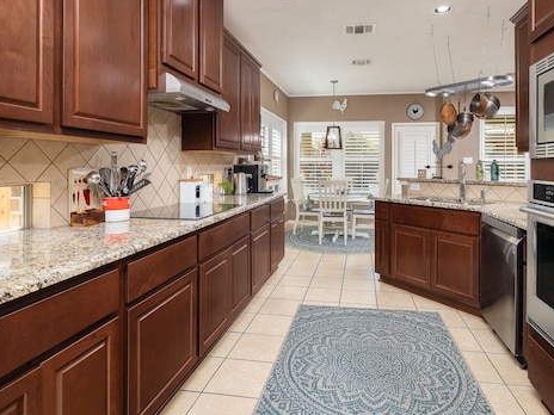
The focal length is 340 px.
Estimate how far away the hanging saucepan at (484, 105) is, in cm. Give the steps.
Edges: (469, 105), (500, 105)
Physical size ≈ 30.5 cm
Apparent size = 500 - 469 = 31 px
Distance from the camera = focal length * physical size / apparent size = 340 * 30.5 / 31 = 334.5 cm
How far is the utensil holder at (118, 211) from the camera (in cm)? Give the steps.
Edges: (102, 209), (130, 209)
Physical size ≈ 15.4 cm
Apparent size = 130 - 102 = 28 px
Distance from the camera = focal length * physical size / apparent size = 340 * 15.4 / 28 = 187.0 cm
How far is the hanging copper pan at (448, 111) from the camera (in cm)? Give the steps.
Edges: (448, 100), (448, 125)
Physical size ≈ 27.8 cm
Apparent size = 125 - 100 = 25 px
Distance from the camera = focal length * physical size / apparent size = 340 * 27.8 / 25 = 378.1 cm
